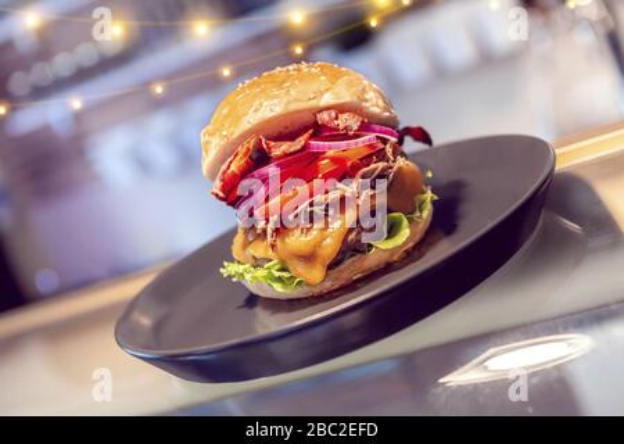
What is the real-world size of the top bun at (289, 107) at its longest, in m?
~0.102 m

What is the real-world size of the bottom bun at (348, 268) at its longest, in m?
~0.104 m

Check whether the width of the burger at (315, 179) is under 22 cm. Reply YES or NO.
YES

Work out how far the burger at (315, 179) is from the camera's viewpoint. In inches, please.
~22.8 in

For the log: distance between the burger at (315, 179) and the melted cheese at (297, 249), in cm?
~4.0 cm

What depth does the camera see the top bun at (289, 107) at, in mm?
~585 mm

